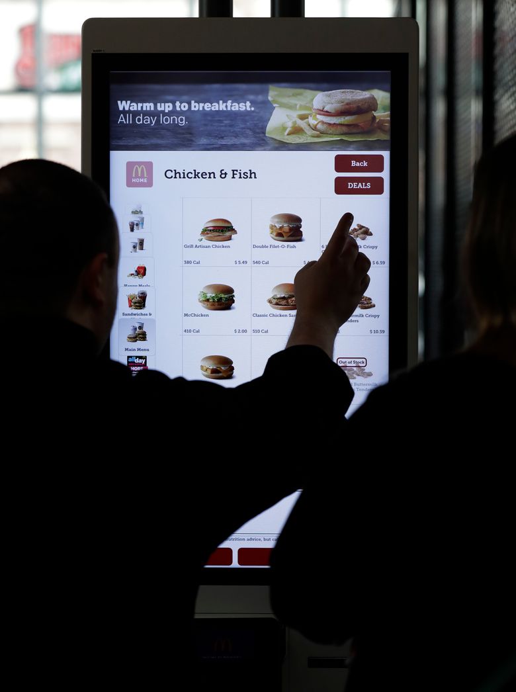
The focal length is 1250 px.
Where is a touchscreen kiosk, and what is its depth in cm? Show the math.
Pixel: (251, 197)
Edge pixels: (243, 23), (268, 562)
Size in the image = √((268 - 243)² + (562 - 23)²) = 540 px
Actual size ≈ 77.0 cm
Depth = focal length × actual size / size in the image = 1250 × 77.0 / 540 = 178.2 cm
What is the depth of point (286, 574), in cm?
135.9
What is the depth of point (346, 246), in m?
1.613
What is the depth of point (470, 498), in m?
1.278
